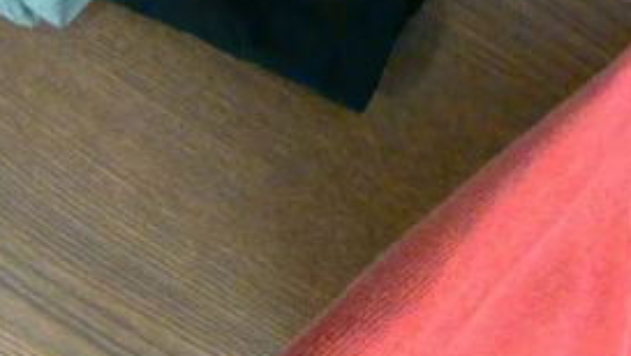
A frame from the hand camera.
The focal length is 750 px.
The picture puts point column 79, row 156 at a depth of 10.9 inches.
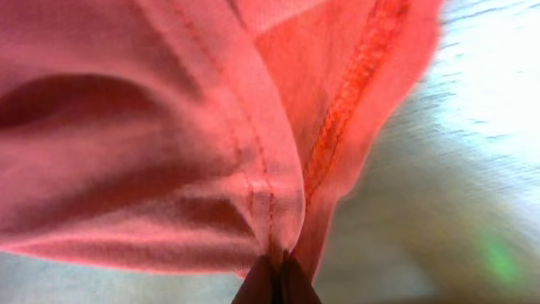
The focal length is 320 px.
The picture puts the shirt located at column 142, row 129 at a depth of 3.5 inches.
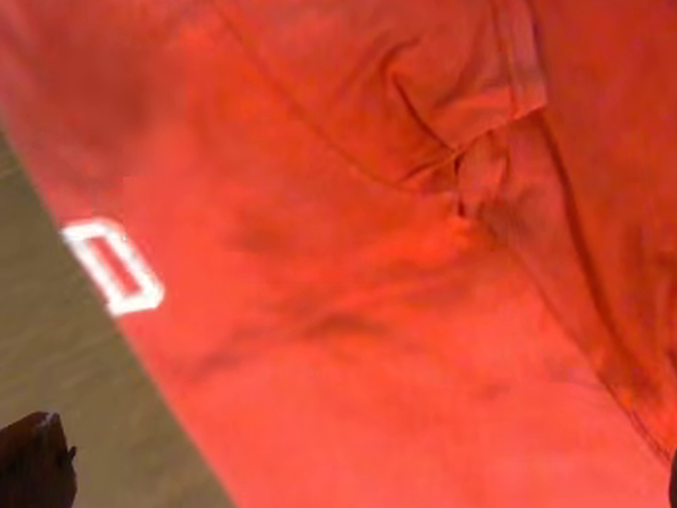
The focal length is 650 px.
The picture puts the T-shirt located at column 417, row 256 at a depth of 10.5 inches.
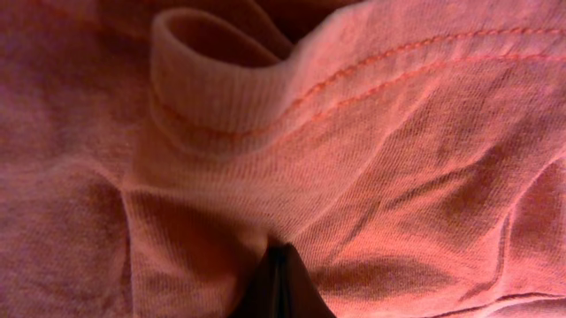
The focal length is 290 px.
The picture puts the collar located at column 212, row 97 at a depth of 2.8 inches.
